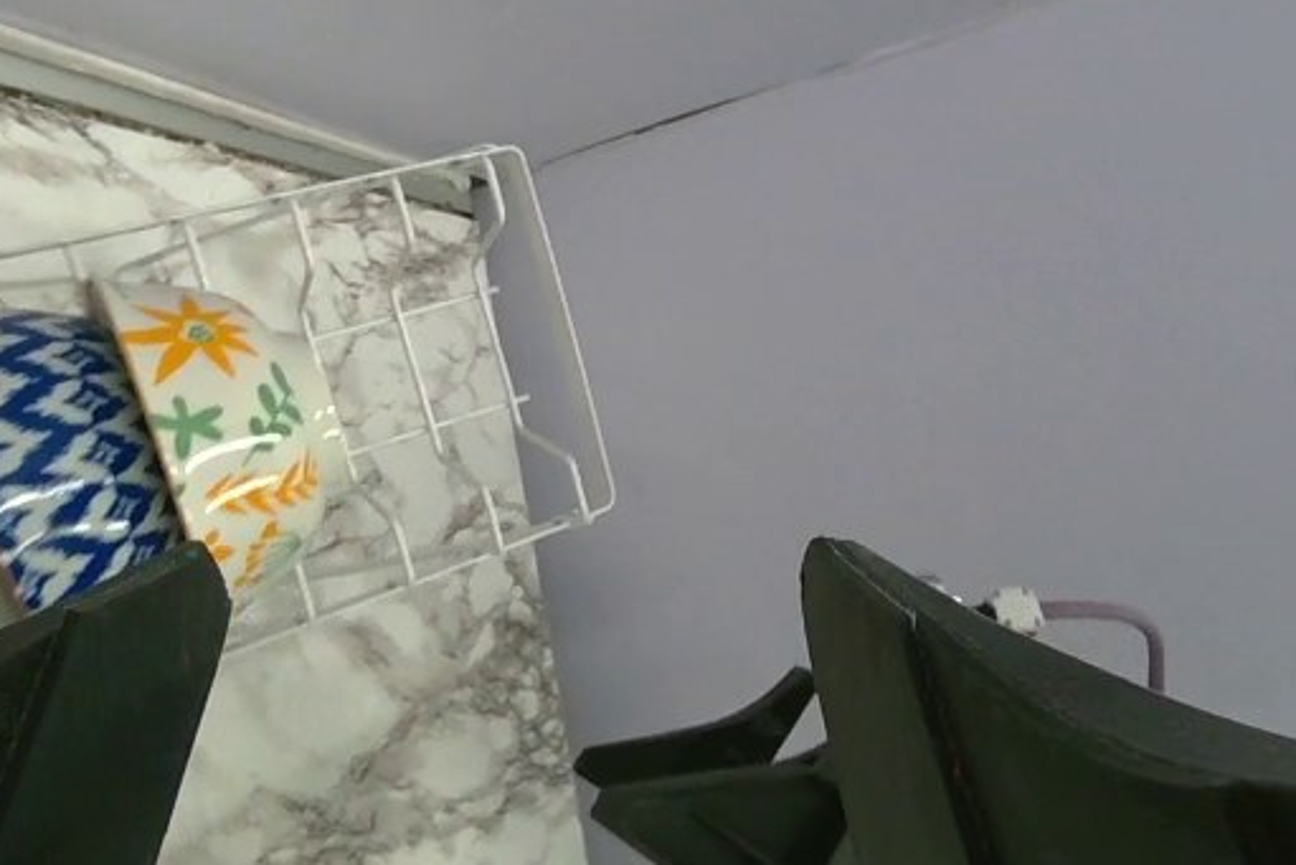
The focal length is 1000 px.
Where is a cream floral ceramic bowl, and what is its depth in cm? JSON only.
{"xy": [232, 391], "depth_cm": 27.7}
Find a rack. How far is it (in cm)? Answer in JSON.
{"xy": [389, 282], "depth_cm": 65.5}
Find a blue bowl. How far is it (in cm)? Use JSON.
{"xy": [51, 435], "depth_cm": 25.4}
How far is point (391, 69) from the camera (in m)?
0.578
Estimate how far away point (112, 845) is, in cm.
11.1
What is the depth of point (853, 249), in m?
0.687
